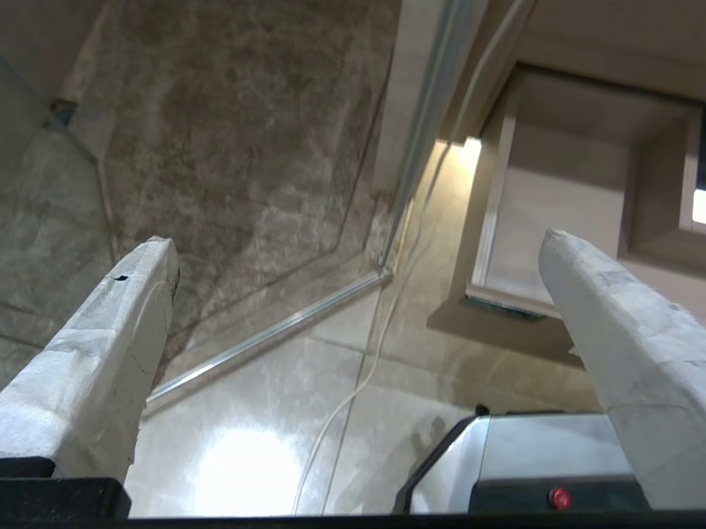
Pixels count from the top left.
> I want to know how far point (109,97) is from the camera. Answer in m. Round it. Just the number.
1.08
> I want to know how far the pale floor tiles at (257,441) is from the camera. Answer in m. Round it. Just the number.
0.90
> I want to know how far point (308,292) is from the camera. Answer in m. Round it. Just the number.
0.97
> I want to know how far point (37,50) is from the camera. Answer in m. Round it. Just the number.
1.01
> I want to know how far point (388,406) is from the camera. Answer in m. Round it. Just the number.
0.94
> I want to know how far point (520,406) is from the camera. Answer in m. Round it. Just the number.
0.96
